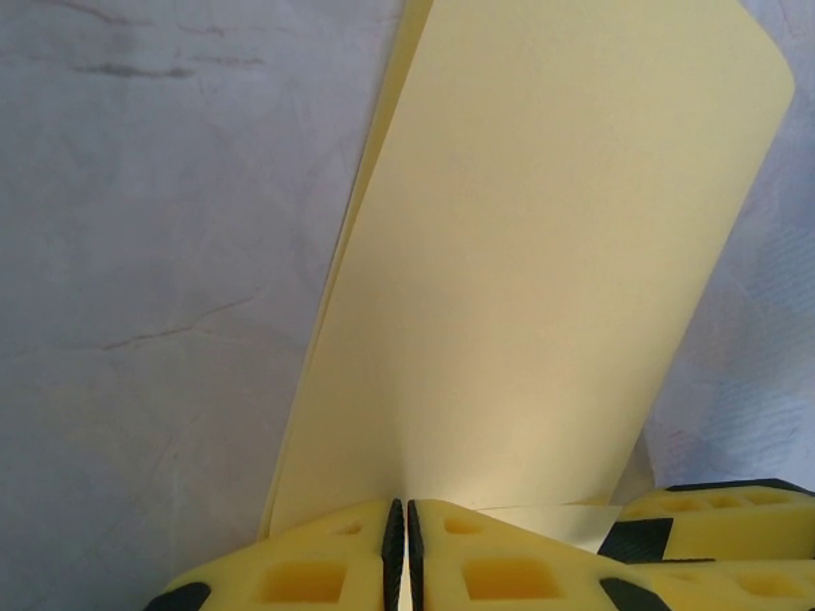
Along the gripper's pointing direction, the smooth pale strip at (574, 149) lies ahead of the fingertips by 0.027 meters.
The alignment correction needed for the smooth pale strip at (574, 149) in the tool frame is 0.030 meters to the right and 0.060 meters up.
